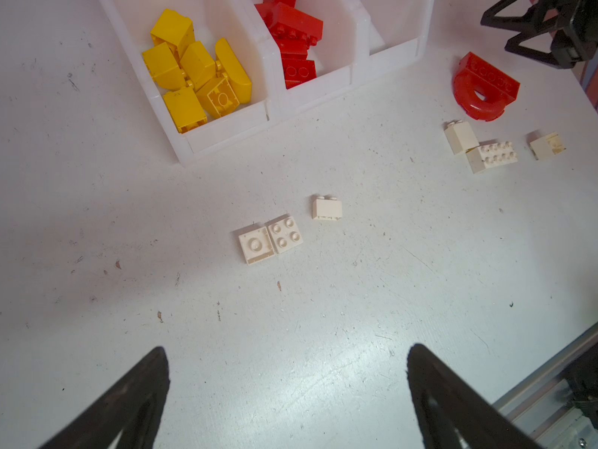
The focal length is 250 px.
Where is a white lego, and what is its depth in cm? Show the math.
Location: (495, 155)
Edge pixels: (469, 162), (513, 149)
Span in pixels = √((513 - 469)² + (162 - 149)²) = 46 px
True span ≈ 6.8 cm
Depth = focal length × true span / span in pixels = 250 × 6.8 / 46 = 37.0 cm
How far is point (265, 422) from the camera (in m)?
0.248
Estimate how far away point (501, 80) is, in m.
0.394
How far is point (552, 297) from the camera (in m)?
0.350
